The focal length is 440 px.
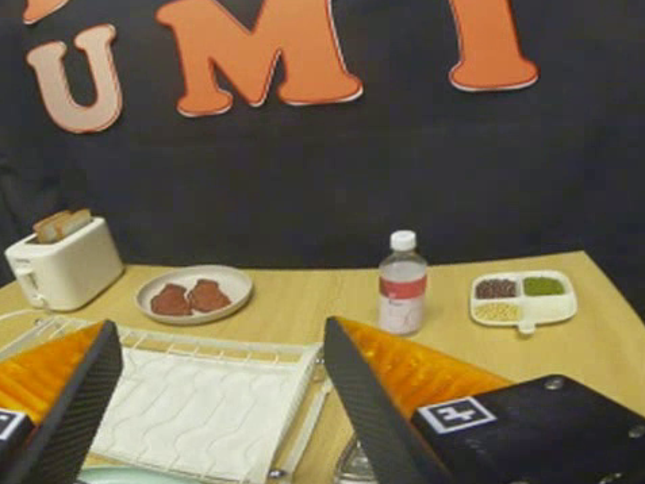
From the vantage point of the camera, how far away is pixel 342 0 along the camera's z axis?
631mm

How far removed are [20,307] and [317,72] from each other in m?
0.725

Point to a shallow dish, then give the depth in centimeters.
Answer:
(195, 295), 69.6 centimeters

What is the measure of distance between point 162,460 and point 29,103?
935 millimetres

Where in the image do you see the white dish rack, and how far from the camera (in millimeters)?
[203,408], 467 millimeters

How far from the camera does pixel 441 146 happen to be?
2.356 ft

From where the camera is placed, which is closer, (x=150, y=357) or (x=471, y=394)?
(x=471, y=394)

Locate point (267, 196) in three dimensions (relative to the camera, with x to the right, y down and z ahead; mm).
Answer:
(-101, -95, 807)

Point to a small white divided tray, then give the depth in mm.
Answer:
[522,299], 600 mm

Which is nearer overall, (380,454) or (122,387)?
(380,454)

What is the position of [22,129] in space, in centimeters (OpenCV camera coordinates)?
(-71.7, -30.0, 85.7)

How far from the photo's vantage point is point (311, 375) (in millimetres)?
521

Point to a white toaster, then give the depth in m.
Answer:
(64,264), 0.631 m

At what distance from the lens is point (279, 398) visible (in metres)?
0.486

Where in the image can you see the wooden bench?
(628,348)

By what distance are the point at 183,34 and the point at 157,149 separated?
10.47 inches

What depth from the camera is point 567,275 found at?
25.95 inches

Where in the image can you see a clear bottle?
(403, 284)

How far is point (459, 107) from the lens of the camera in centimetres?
68.5

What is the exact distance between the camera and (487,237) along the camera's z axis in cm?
77.1

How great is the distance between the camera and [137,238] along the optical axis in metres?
0.908

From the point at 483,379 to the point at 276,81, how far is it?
0.708 meters

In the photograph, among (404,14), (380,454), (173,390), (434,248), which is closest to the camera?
(380,454)
